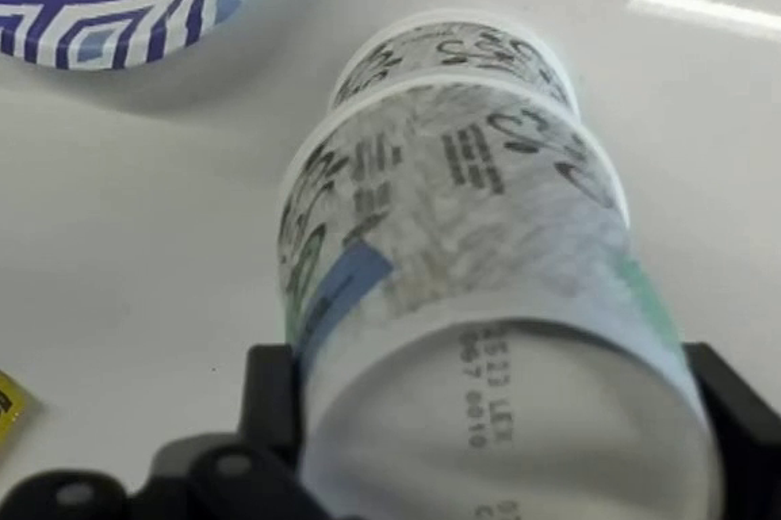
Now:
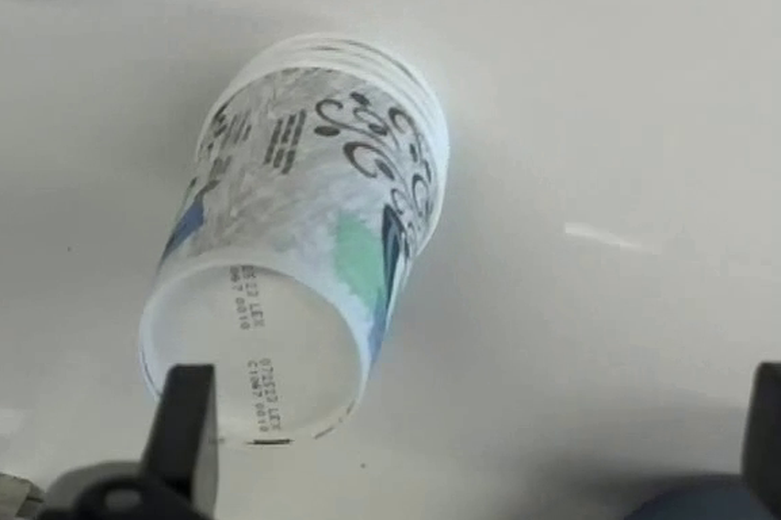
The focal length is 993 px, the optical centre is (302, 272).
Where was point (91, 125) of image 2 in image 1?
[245, 247]
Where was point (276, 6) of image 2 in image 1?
hidden
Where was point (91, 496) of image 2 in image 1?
on the gripper
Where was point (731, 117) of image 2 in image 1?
out of view
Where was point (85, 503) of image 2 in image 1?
on the gripper
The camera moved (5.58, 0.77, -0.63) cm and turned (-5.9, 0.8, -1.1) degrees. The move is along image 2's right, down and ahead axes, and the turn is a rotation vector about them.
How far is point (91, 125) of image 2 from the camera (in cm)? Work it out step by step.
In image 1: (245, 247)
Lens distortion: small
Without the rotation = (245, 247) rotated by (5.9, -0.8, 1.1) degrees = (232, 143)
Disparity in x = 232 - 91 = 141 px
Pixels from centre = 232 - 302 = -70 px
Depth = (focal length × move right - pixels from centre × move ahead) / disparity = (993 × 5.58 - (-70) × (-0.63)) / 141 = (5540.94 - 44.1) / 141 = 5496.84 / 141 = 39.0 cm
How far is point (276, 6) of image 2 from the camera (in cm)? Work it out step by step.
In image 1: hidden, so can't triangulate
Depth by eye ≈ 35.5 cm
